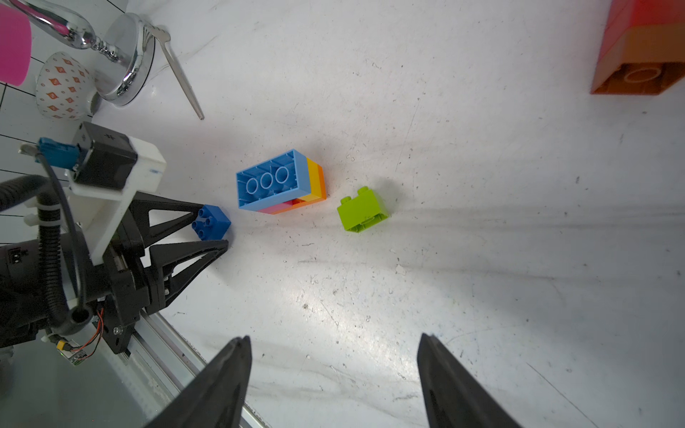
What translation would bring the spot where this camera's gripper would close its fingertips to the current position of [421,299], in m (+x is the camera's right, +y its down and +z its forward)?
(0.069, 0.011, 0.092)

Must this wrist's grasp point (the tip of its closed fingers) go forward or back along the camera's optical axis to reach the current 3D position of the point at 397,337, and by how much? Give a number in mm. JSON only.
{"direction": "forward", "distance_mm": 97}

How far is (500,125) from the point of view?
17.9 centimetres

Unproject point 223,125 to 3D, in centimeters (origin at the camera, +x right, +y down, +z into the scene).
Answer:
(-13.9, -10.5, 30.5)

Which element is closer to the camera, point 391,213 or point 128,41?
point 391,213

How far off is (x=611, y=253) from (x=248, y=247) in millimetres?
291

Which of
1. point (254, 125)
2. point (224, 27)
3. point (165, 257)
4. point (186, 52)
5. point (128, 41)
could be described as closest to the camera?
point (165, 257)

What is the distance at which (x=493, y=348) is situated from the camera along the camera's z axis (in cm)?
16.5

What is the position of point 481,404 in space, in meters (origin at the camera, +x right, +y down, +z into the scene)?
(0.038, 0.046, 0.062)

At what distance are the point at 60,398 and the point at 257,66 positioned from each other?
585 millimetres

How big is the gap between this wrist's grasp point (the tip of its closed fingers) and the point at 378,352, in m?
0.121

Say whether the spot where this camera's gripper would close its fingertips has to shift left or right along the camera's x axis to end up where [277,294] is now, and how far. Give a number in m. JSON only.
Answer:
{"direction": "left", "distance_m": 0.057}

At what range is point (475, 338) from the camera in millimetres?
170

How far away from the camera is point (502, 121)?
178mm

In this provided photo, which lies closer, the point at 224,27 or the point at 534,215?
the point at 534,215

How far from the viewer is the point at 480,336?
0.555ft

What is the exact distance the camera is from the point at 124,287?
19.4 centimetres

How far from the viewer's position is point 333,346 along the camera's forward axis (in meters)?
0.213

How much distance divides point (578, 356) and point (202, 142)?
0.405 m

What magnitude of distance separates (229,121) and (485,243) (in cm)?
30.1

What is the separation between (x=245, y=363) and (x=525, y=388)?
179 mm

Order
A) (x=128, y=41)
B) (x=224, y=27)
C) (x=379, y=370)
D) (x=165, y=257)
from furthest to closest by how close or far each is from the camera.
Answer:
(x=128, y=41) > (x=224, y=27) > (x=165, y=257) > (x=379, y=370)

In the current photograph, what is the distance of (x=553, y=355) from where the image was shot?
5.98 inches

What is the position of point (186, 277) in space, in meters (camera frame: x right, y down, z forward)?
(-0.144, 0.058, 0.237)

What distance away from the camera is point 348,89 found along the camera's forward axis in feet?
0.775

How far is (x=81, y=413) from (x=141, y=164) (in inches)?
17.48

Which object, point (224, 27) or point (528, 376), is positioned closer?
point (528, 376)
